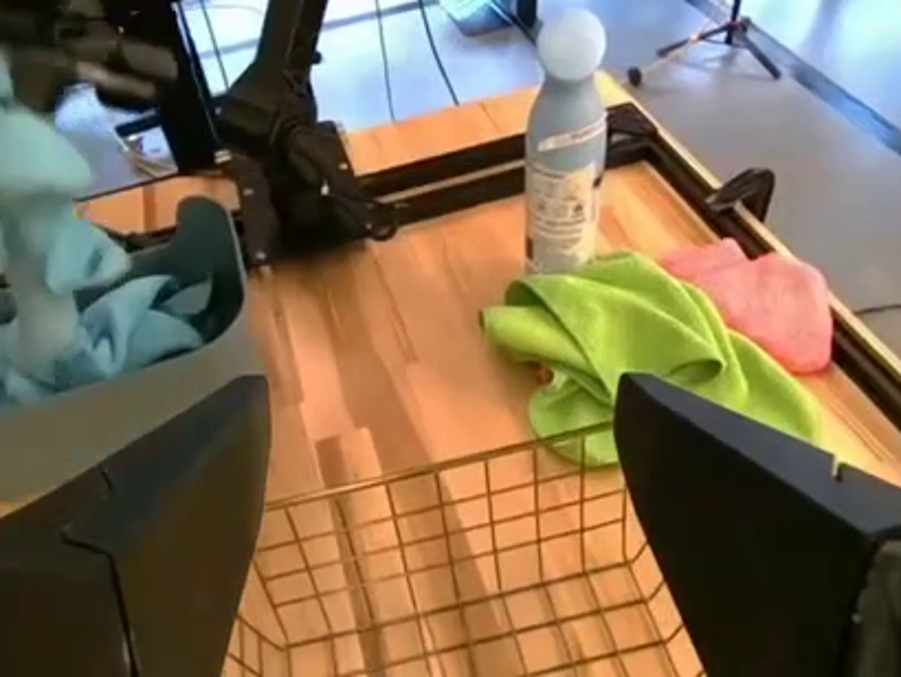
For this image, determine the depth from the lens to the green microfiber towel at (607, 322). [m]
0.541 m

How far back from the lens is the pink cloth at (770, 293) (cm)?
56.3 cm

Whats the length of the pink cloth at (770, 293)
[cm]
12.3 cm

